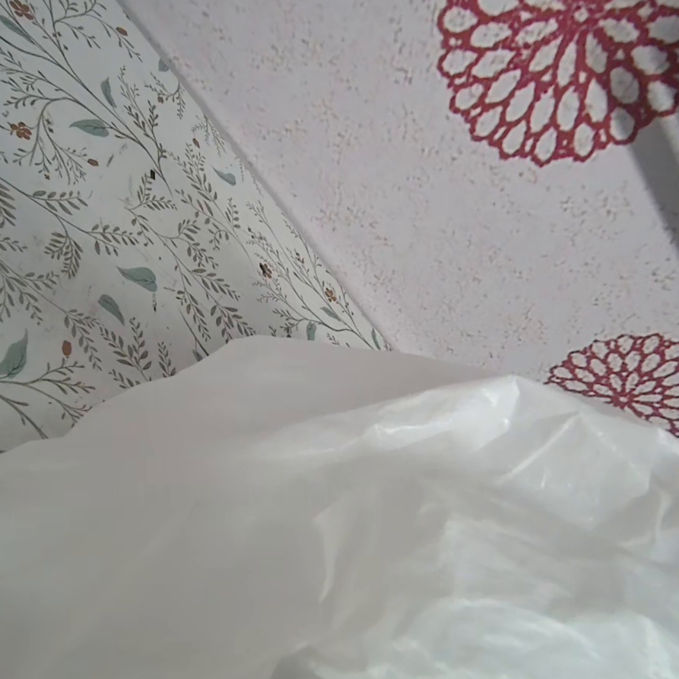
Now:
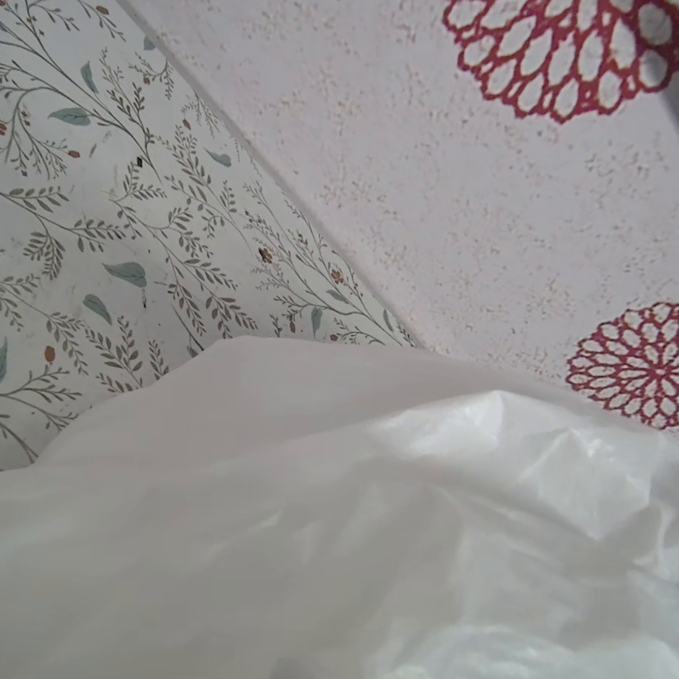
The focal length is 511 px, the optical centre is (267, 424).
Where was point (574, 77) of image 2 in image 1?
[553, 127]
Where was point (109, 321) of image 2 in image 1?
[121, 321]
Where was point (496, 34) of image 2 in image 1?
[485, 83]
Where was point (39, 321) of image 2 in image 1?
[58, 316]
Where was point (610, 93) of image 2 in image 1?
[584, 142]
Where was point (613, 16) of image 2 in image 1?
[588, 75]
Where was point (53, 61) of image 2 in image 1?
[76, 74]
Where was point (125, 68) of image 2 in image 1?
[141, 86]
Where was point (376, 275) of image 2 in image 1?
[365, 296]
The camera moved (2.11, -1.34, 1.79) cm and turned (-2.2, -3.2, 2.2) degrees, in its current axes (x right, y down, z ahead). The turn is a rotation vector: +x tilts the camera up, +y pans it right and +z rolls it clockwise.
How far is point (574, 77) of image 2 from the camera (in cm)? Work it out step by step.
In image 1: (553, 127)
Lens distortion: small, but non-square pixels can throw off triangulation
Depth by eye ≈ 39.9 cm
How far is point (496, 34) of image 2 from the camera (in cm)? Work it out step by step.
In image 1: (485, 83)
Lens distortion: small, but non-square pixels can throw off triangulation
Depth by eye ≈ 39.7 cm
